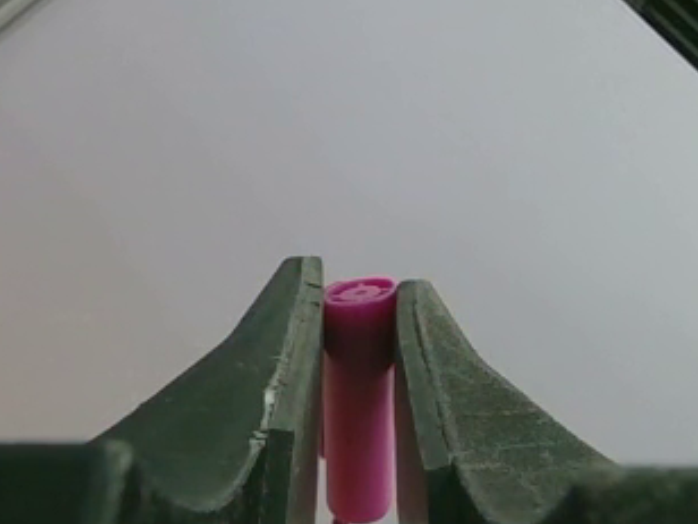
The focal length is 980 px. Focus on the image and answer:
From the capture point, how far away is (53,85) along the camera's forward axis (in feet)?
3.151

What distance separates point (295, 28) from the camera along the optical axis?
3.092 ft

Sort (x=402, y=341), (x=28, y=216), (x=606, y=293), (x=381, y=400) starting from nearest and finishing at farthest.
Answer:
(x=402, y=341) → (x=381, y=400) → (x=606, y=293) → (x=28, y=216)

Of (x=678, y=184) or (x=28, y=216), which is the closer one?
(x=678, y=184)

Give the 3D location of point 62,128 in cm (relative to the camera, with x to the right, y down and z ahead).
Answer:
(-27.9, -13.1, 94.9)

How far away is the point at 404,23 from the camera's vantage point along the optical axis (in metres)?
0.932

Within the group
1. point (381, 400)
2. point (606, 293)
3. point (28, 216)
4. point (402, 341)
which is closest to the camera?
point (402, 341)

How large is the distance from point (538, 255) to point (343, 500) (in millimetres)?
741

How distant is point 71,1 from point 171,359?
1.246 ft

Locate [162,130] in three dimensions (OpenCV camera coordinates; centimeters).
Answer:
(-18.0, -12.8, 93.8)

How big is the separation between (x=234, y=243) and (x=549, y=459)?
0.836m

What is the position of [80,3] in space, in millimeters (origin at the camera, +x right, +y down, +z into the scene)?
(-272, -262, 975)

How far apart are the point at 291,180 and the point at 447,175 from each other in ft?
0.477

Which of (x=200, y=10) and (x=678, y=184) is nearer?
(x=678, y=184)

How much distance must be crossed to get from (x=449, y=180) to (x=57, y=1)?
1.442ft

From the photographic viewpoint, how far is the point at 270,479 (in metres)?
0.078

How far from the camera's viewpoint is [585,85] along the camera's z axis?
2.953 ft

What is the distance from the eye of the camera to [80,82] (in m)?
0.957

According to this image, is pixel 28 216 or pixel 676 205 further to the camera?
pixel 28 216

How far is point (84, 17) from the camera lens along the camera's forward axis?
3.186ft

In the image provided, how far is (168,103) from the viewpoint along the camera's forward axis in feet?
3.090

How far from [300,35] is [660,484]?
937mm

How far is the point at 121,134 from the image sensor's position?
3.087ft
